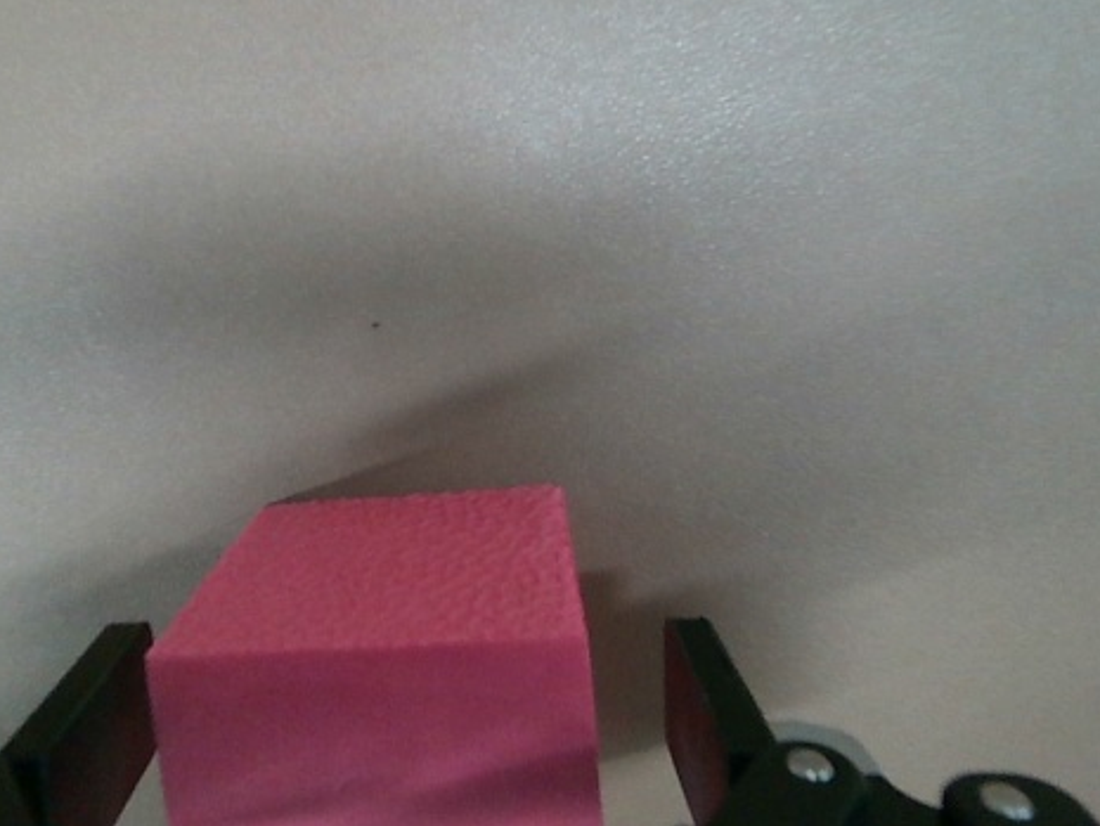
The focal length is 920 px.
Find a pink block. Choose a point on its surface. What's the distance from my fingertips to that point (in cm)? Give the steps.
Where the fingertips would meet: at (411, 635), depth ≈ 16.4 cm
Pink block: at (374, 675), depth ≈ 12.0 cm
Ahead = object depth - fingertip depth = 12.0 - 16.4 = -4.4 cm
Right of the fingertips ≈ -0.2 cm
Down from the fingertips ≈ -1.1 cm
Straight-line distance = √(ahead² + right² + down²) = √((-4.4)² + (-0.2)² + (-1.1)²) = 4.5 cm
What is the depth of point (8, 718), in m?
0.185
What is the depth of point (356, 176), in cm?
17.1
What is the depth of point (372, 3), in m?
0.167
